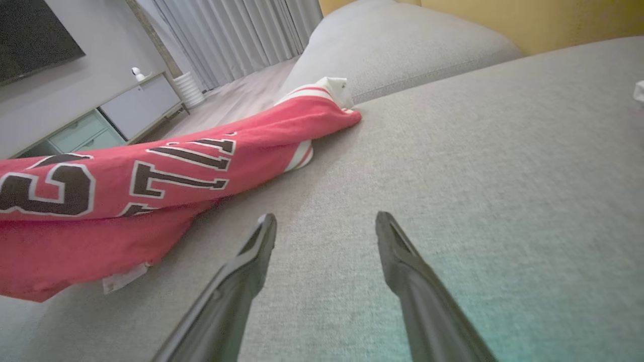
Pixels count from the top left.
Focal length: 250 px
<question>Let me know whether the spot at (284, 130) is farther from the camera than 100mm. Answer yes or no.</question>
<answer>yes</answer>
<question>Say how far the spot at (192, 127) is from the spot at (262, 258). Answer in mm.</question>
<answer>2609mm</answer>
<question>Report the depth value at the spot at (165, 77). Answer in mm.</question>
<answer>2613mm</answer>
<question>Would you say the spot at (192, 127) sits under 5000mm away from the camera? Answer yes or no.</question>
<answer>yes</answer>
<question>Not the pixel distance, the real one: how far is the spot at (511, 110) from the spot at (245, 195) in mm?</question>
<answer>251mm</answer>
